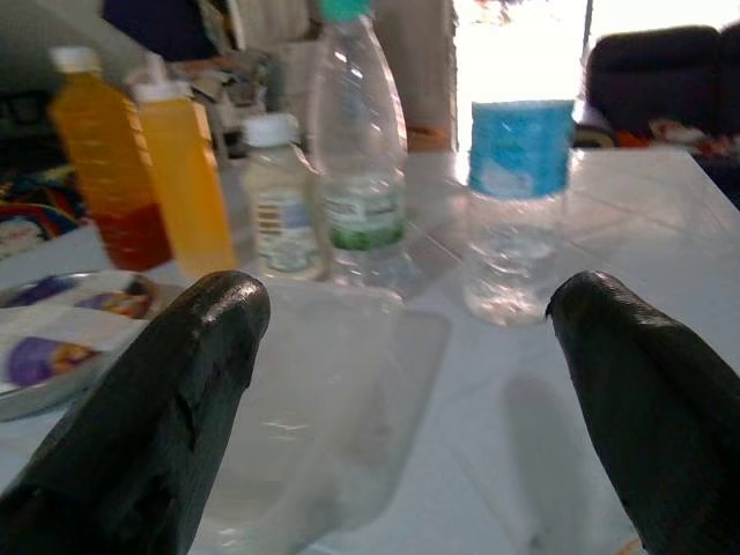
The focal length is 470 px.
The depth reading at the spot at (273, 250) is 378mm.
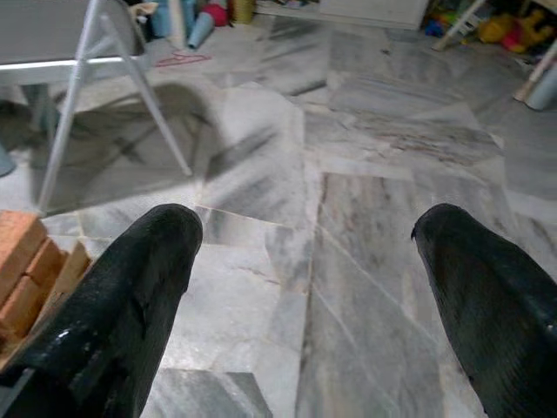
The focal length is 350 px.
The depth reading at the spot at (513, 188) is 1146mm.
